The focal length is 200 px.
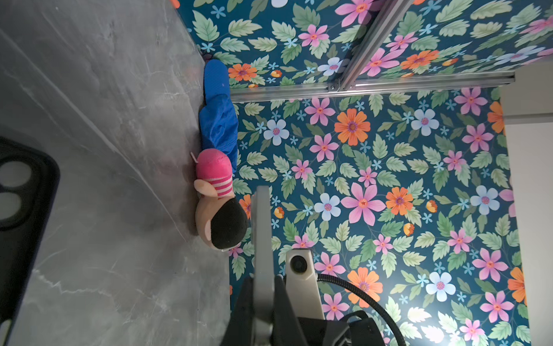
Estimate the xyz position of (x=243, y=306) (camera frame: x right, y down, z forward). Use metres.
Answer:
(-0.012, 0.044, 0.068)

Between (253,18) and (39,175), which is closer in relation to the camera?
(39,175)

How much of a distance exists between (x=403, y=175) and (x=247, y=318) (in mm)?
744

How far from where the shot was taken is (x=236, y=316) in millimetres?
63

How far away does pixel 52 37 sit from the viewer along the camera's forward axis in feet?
0.435

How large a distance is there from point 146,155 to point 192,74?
22.0 cm

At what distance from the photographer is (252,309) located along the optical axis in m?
0.068

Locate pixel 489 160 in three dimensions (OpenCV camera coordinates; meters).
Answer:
(0.677, -0.036, 0.670)

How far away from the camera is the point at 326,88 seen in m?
0.667

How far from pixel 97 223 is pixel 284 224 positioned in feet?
1.835

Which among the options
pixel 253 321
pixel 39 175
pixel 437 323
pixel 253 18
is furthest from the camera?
pixel 437 323

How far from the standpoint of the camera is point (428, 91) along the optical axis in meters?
0.687

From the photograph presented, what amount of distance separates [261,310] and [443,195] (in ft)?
2.653

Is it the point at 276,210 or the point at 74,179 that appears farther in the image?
the point at 276,210

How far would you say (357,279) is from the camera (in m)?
0.660

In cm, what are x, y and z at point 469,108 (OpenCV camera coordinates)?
(62.9, -19.6, 68.2)

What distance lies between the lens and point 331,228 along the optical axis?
0.670m

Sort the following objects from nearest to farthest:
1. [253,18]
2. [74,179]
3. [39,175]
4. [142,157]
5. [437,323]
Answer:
[39,175], [74,179], [142,157], [253,18], [437,323]

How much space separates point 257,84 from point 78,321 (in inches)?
25.20

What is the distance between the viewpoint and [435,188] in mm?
669

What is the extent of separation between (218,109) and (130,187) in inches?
10.42

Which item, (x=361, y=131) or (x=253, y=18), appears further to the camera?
(x=361, y=131)

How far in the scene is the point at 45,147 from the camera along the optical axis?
126 mm
